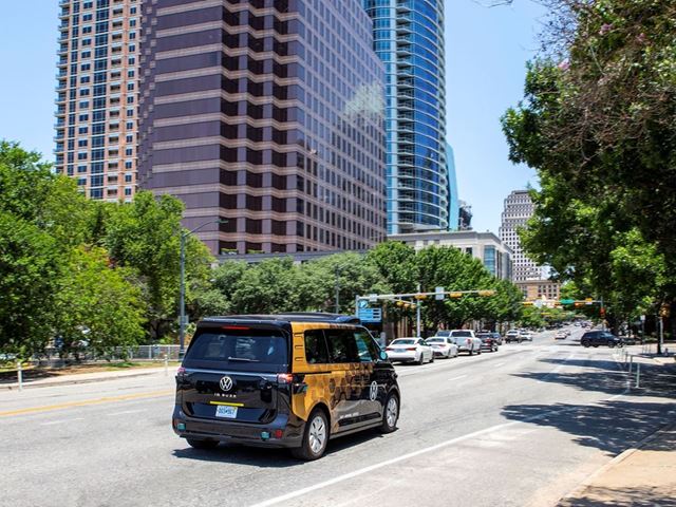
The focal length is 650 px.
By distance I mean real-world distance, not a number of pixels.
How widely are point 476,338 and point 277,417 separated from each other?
4423 centimetres

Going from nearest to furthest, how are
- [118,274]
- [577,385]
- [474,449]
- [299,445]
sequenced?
[299,445] < [474,449] < [577,385] < [118,274]

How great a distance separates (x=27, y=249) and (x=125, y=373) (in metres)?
7.75

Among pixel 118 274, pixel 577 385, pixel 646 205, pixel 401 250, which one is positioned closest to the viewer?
pixel 646 205

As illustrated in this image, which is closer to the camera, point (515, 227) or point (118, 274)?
point (515, 227)

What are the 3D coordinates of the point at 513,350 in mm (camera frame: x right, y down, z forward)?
(16296, 8956, 60031)

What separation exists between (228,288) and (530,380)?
41.0 meters

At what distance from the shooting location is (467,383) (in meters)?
22.1

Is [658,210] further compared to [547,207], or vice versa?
[547,207]

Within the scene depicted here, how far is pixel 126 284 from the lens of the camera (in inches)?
1457

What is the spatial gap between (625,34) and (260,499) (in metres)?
9.03

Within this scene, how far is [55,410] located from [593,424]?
1167 centimetres

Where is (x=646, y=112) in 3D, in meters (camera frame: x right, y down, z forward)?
(5.04, -2.30, 10.57)

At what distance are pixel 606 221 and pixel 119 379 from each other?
67.7 feet

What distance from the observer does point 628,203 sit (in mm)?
16375

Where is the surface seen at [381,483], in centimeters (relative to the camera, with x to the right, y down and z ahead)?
(52, 271, 765)

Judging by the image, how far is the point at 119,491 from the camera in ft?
23.2

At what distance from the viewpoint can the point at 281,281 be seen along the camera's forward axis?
59.5 m

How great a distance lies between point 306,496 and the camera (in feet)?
22.7

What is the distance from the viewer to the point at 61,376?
87.8 ft

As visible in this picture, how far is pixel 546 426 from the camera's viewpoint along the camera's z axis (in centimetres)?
1288

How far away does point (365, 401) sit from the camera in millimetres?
10414

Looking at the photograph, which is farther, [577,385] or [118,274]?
[118,274]
